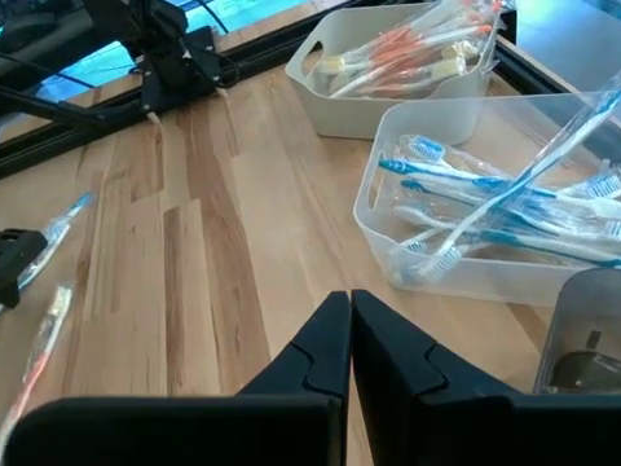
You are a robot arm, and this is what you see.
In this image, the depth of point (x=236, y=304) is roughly 36.6 centimetres.
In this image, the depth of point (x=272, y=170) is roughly 47.0 centimetres.
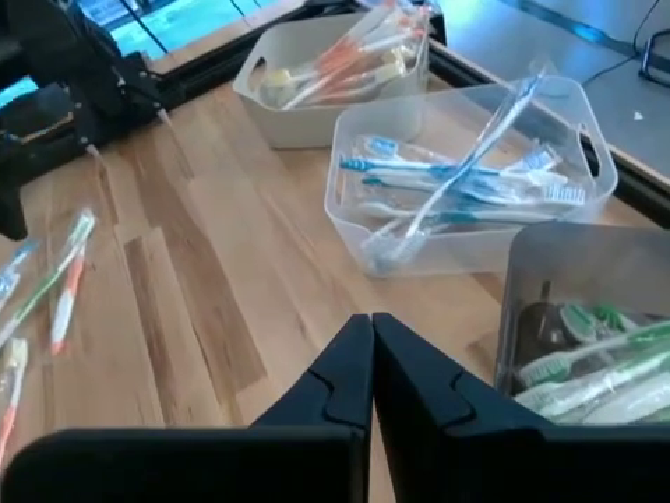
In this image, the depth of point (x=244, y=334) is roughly 37.9 centimetres.
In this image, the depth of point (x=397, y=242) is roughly 35.1 centimetres.
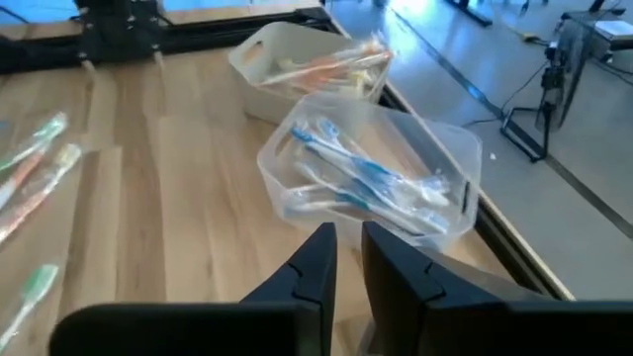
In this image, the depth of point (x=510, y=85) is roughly 211.8 centimetres.
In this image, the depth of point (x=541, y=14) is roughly 288.8 centimetres.
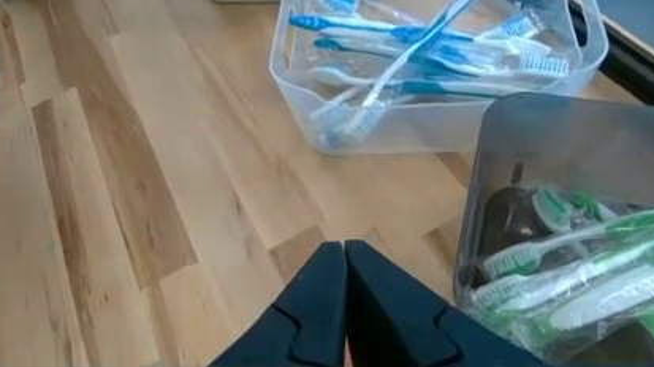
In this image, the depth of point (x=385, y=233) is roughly 33.7 centimetres.
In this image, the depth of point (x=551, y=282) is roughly 25.0 centimetres.
